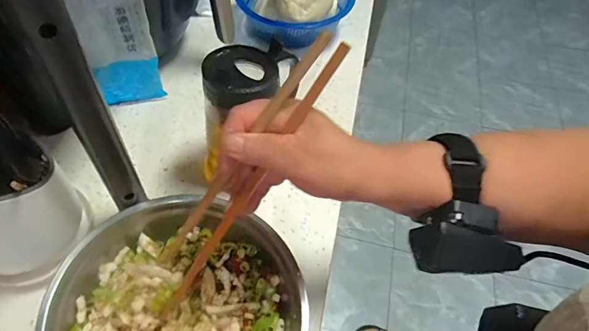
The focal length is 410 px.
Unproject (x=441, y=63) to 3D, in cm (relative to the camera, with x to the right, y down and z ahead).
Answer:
(62.1, -43.4, 179.0)

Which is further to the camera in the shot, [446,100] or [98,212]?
[446,100]

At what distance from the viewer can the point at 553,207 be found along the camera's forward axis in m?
0.288

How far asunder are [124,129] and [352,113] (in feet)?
1.027

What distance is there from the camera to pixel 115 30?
48.0 centimetres

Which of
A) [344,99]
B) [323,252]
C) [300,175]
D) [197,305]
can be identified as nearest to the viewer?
[300,175]

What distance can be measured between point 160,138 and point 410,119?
1.271m

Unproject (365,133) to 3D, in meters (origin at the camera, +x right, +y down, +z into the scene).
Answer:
(0.267, -0.120, 1.579)

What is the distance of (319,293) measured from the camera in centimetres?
42.9

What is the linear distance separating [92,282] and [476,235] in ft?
1.123

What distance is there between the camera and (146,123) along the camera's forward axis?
54.1 cm

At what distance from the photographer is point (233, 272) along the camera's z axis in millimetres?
398

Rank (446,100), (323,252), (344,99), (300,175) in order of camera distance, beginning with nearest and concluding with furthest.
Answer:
(300,175) → (323,252) → (344,99) → (446,100)

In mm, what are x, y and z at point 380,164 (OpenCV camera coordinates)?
(58, -1, 285)

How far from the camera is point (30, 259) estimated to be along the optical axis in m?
0.369

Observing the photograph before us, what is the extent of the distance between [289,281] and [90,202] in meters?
0.241

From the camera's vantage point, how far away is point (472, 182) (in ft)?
0.952

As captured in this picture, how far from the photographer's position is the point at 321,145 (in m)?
0.269

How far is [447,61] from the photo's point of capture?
180.4cm

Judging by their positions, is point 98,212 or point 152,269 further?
point 98,212

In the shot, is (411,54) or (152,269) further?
(411,54)

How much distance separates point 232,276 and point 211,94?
0.175m

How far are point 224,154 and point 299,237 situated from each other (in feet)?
0.677
